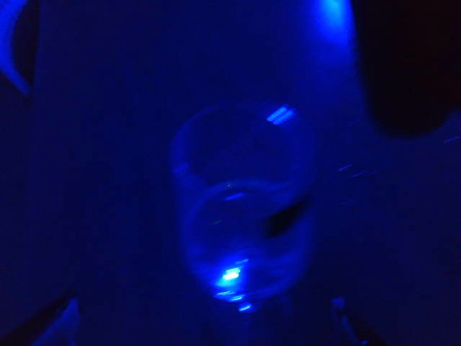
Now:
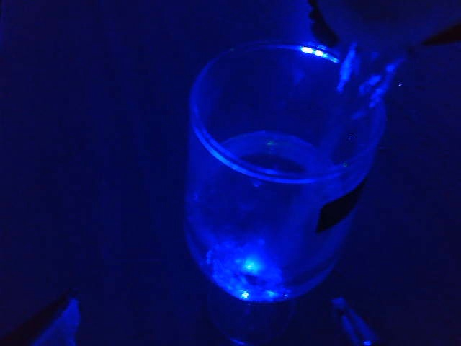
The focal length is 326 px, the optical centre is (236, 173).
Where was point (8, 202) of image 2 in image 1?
[40, 229]
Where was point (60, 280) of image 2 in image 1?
[82, 297]
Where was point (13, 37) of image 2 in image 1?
[46, 84]
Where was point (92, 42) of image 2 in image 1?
[115, 88]
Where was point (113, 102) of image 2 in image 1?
[132, 140]
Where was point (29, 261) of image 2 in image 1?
[57, 280]
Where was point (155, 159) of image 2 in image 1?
[166, 189]
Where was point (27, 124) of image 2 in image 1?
[57, 160]
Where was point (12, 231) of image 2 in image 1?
[43, 254]
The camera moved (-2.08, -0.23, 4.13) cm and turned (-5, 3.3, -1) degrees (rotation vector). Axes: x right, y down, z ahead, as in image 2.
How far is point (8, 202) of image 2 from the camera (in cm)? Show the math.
In image 1: (40, 229)
Lens distortion: small
Without the rotation = (40, 229) rotated by (5, -3.3, 1) degrees = (15, 198)
Disparity in x = 15 - 8 = 7 px, too small to triangulate
Estimated depth ~ 33.8 cm
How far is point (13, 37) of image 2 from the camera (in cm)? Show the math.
In image 1: (46, 84)
Lens distortion: small
Without the rotation = (46, 84) rotated by (5, -3.3, 1) degrees = (16, 45)
Disparity in y = 45 - 37 = 8 px, too small to triangulate
Estimated depth ~ 49.9 cm
